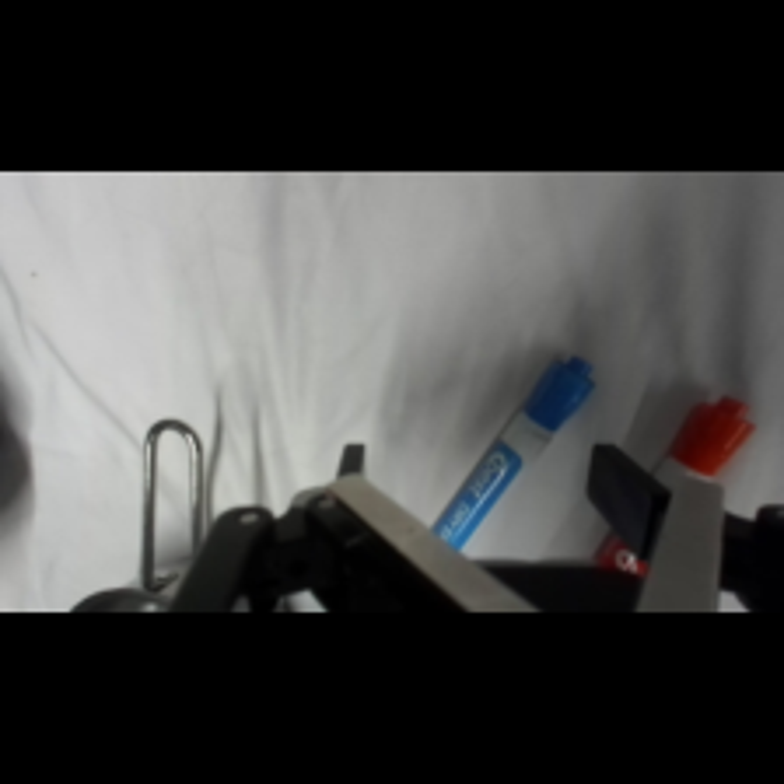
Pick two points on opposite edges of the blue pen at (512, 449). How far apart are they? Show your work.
True span ≈ 1.5 cm
Edge pixels: (499, 439), (529, 463)
Span in the image = √((529 - 499)² + (463 - 439)²) = 38 px
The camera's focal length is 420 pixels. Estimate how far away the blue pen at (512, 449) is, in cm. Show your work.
Depth = focal length · true span / span in the image = 420 · 1.5 / 38 = 16.6 cm
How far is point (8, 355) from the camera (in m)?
0.23
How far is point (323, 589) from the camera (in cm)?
10.5
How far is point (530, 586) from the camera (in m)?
0.08
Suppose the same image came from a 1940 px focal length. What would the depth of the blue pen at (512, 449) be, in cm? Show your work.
Depth = focal length · true span / span in the image = 1940 · 1.5 / 38 = 76.6 cm
